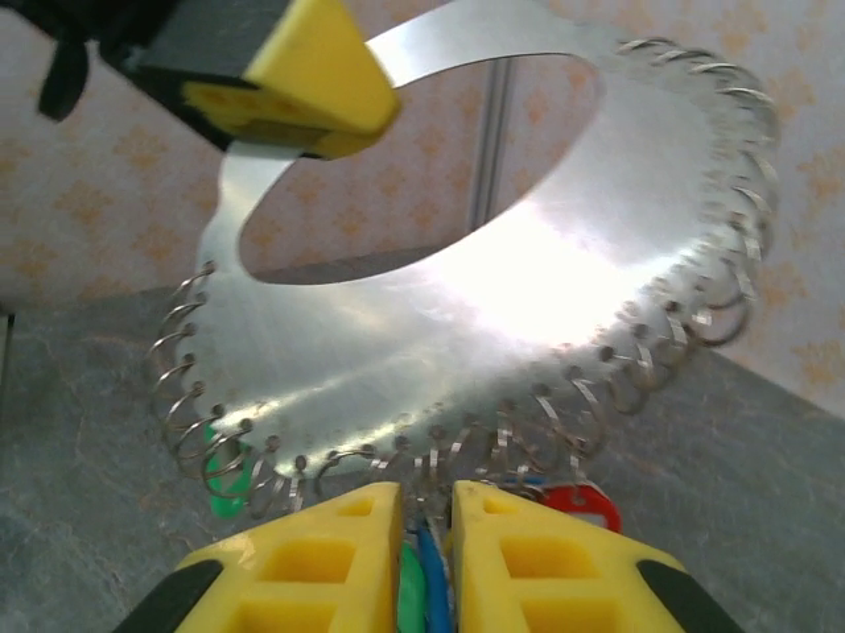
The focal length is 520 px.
end effector tip to the metal plate near column 564, row 284 distance	67 millimetres.
